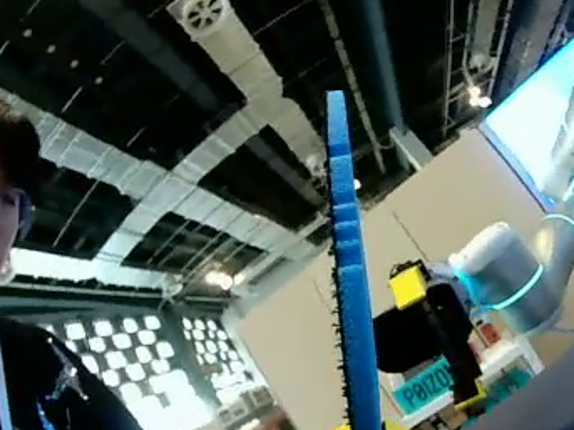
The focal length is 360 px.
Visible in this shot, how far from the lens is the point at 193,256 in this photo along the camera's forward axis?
292.80 inches

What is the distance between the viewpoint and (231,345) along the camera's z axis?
26.044 feet

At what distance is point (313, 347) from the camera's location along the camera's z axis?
248.9 cm

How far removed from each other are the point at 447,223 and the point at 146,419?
6.925 metres

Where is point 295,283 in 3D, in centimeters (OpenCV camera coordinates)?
(5.9, 51.3, 263.7)

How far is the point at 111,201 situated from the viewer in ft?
17.380

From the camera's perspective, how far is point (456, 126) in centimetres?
741.5

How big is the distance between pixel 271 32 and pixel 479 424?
15.843ft

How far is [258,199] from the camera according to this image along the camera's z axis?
23.036 feet

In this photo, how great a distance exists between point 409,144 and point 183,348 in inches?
257.10

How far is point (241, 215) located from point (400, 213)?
4.667 m

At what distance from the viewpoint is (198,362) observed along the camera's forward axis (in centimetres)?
738.6

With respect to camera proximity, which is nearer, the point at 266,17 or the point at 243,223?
the point at 266,17

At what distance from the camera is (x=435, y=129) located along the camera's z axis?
23.959 ft

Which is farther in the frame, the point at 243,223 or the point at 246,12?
the point at 243,223

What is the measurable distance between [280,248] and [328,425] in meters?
5.619

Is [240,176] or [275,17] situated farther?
[240,176]

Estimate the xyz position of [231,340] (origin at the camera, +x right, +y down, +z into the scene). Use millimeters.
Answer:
(-1405, 2890, 8018)

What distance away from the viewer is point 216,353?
25.140ft

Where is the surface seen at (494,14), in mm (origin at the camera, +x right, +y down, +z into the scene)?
(3115, -3650, 4572)

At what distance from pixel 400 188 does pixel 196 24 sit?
3.016 meters

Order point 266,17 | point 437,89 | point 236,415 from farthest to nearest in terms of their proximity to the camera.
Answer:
point 437,89
point 266,17
point 236,415

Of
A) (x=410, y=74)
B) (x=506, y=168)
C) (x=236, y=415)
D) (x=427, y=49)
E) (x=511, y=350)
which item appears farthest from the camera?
(x=410, y=74)
